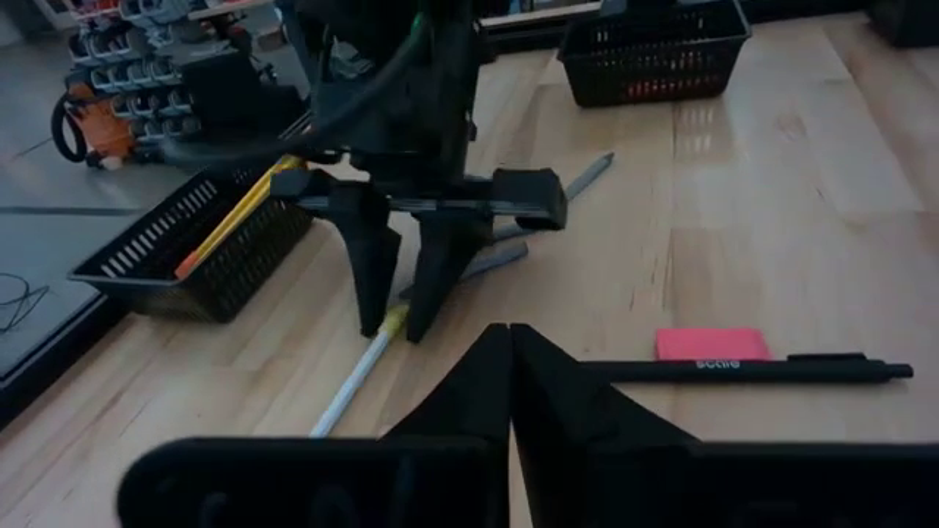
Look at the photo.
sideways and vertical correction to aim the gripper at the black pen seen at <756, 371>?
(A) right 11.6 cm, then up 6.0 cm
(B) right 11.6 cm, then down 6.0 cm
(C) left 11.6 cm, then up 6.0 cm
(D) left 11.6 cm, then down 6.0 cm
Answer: (B) right 11.6 cm, then down 6.0 cm
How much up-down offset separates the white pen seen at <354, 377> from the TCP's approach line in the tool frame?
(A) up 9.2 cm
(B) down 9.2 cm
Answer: (B) down 9.2 cm
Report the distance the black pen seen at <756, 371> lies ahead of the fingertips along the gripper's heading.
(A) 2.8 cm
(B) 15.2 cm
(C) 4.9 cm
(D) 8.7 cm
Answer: (D) 8.7 cm
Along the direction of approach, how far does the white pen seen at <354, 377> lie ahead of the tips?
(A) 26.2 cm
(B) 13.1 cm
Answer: (B) 13.1 cm
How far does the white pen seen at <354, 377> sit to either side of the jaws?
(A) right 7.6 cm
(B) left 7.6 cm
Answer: (B) left 7.6 cm
